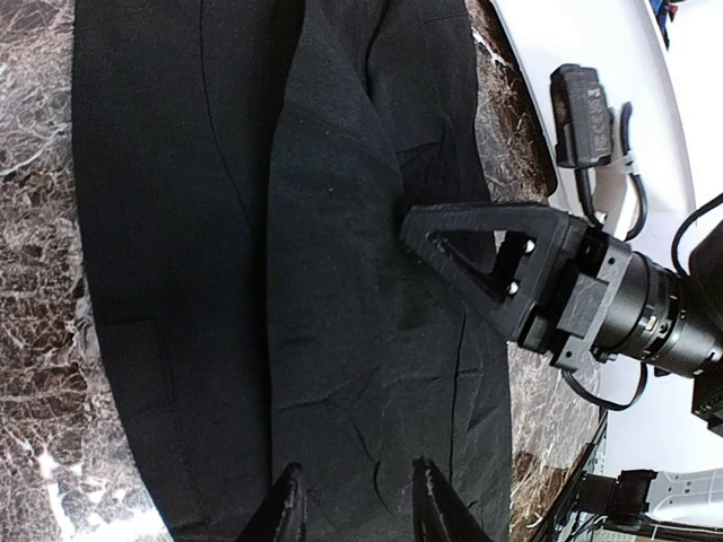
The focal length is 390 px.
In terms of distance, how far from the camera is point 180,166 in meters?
0.135

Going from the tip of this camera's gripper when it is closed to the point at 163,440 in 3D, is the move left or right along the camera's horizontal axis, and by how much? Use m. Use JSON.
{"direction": "left", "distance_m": 0.074}

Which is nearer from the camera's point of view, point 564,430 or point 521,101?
point 521,101

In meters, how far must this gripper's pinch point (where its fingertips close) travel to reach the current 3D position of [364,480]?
0.105

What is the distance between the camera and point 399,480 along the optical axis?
0.200m

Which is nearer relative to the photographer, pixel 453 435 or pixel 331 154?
pixel 331 154

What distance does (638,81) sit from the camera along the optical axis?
24.8 cm

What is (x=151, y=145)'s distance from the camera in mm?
128

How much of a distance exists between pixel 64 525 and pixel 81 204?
0.122 m

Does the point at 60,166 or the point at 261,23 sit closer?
the point at 60,166

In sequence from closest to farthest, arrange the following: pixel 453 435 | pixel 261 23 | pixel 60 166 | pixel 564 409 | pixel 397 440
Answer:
pixel 60 166
pixel 261 23
pixel 397 440
pixel 453 435
pixel 564 409

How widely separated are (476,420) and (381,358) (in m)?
0.121

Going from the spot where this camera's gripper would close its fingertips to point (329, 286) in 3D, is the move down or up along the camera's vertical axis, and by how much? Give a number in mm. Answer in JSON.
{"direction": "up", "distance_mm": 48}

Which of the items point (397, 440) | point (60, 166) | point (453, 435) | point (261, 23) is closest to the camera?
point (60, 166)

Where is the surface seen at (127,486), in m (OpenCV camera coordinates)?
(-0.087, 0.083, 0.117)

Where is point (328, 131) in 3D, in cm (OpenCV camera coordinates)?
(-1.1, -6.4, 16.8)

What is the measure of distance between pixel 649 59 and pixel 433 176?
0.240 metres

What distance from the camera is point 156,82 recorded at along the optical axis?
0.127m

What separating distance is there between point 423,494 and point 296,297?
0.100 meters

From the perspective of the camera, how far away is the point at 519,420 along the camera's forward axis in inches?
12.82

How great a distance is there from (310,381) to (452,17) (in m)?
0.263

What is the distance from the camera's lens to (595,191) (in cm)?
16.6

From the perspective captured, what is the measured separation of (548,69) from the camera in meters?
0.311

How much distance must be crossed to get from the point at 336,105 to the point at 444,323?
0.139m

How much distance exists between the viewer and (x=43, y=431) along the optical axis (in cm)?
9.9

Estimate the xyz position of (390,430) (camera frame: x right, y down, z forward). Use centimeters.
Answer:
(2.1, 8.5, 19.5)

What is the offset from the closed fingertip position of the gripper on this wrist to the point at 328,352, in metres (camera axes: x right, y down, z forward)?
(-0.013, -0.018, 0.077)
